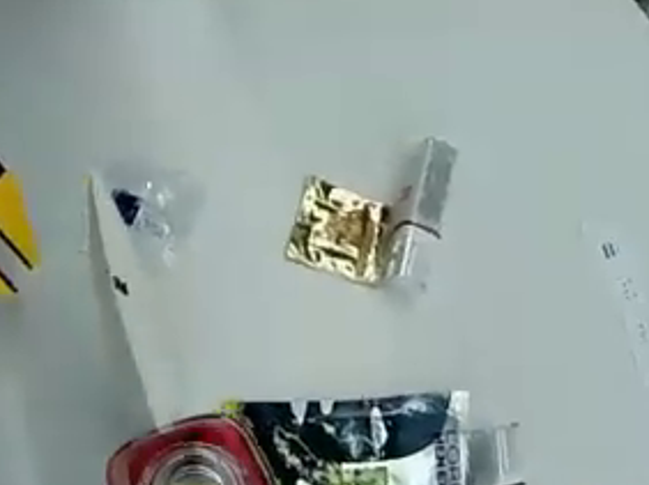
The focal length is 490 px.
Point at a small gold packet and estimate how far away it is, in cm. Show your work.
Position in the image: (337, 224)
Edge pixels: (297, 217), (378, 242)
Apparent size = sqrt((378 - 297)^2 + (242 - 217)^2) = 85 px
Real size ≈ 5.8 cm
Distance = focal length * real size / apparent size = 490 * 5.8 / 85 = 33.4 cm
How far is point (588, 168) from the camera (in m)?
0.412
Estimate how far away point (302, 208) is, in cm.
32.5
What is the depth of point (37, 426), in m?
0.249
